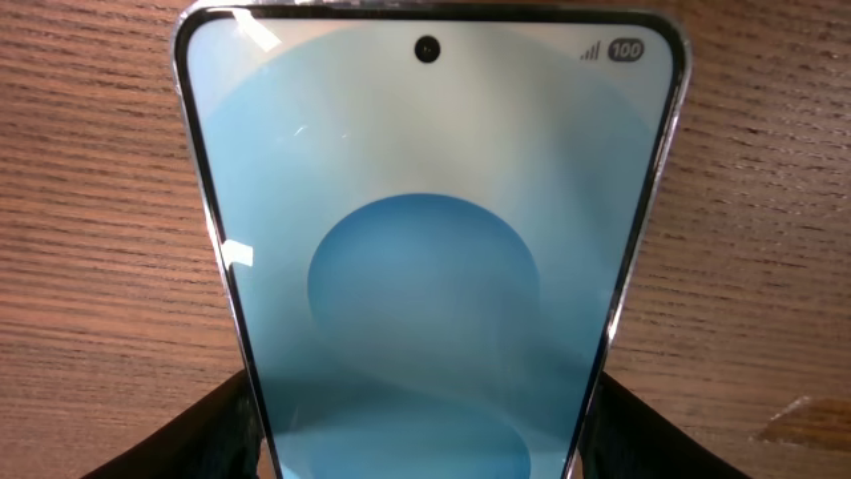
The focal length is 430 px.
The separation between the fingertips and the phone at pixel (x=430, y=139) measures 5.8 cm.
